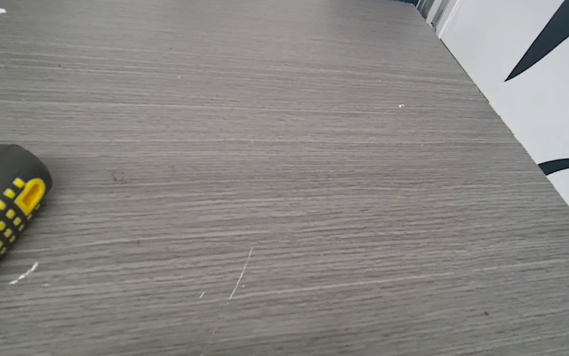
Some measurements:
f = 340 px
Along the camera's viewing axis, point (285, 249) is 17.6 centimeters out.
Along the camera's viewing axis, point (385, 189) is 22.1 centimeters out.
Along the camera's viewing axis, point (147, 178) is 18.9 centimeters out.
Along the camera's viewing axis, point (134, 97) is 22.9 centimeters out.
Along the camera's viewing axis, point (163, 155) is 20.1 centimeters out.
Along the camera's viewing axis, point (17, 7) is 27.6 centimeters out.
